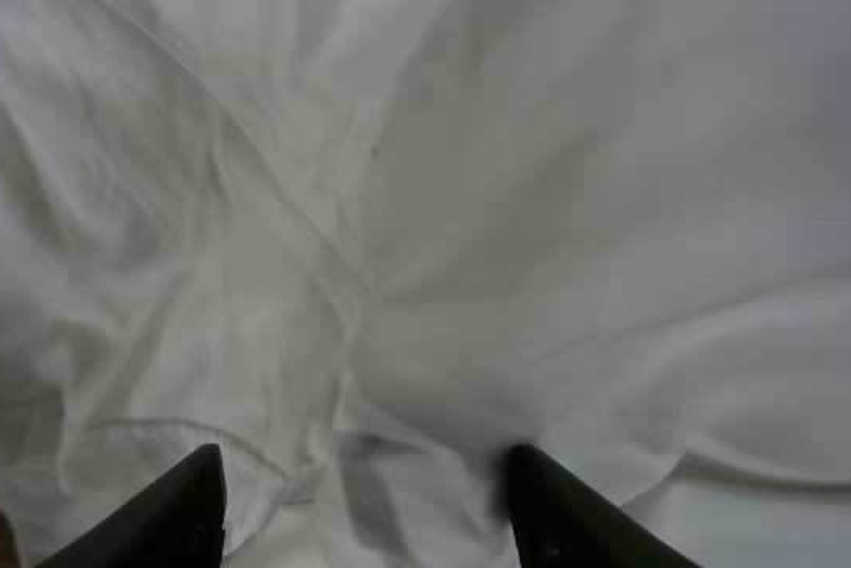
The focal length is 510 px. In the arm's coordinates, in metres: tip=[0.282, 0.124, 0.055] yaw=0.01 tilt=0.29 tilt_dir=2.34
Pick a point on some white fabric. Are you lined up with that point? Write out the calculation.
White fabric: pixel (363, 239)
Going straight down, the gripper lands at: (421, 351)
Error right in the picture ≈ -0.018 m
Error up in the picture ≈ 0.034 m
Picture right, in the arm's axes = (cos(yaw), sin(yaw)) = (cos(0.01), sin(0.01)) = (1.000, 0.010)
Picture up, in the arm's axes = (-sin(yaw), cos(yaw)) = (-0.010, 1.000)
Move = error right × picture right + error up × picture up = -0.018 × (1.000, 0.010) + 0.034 × (-0.010, 1.000) = (-0.018, 0.034) m
Target = tip + move = (0.282, 0.124) + (-0.018, 0.034) = (0.264, 0.158) m
Length of the move = √((-0.018)² + 0.034²) = 0.038 m
Lined up (within 0.02 m)? 0.038 ≥ 0.02, so no
